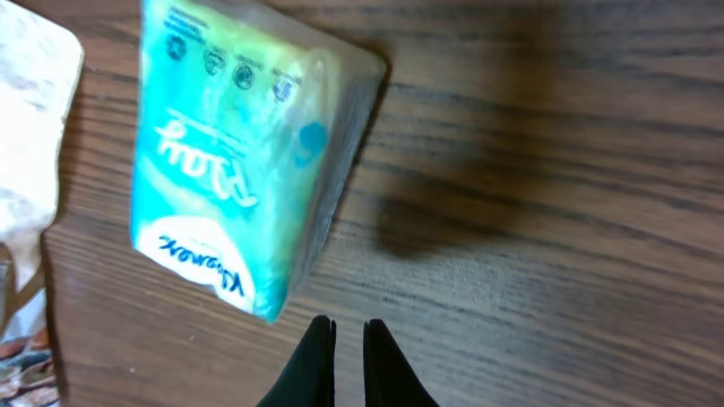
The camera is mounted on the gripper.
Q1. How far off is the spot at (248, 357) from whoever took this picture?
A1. The spot at (248, 357) appears at a camera distance of 0.152 meters.

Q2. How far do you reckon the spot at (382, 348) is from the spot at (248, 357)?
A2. A straight line from the spot at (382, 348) to the spot at (248, 357) would be 0.099 meters long.

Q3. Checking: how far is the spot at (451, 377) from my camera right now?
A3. Along the camera's viewing axis, the spot at (451, 377) is 0.123 meters out.

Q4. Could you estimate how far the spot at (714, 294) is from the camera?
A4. Relative to the camera, the spot at (714, 294) sits at a depth of 0.088 meters.

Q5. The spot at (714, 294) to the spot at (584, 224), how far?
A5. The distance from the spot at (714, 294) to the spot at (584, 224) is 0.034 meters.

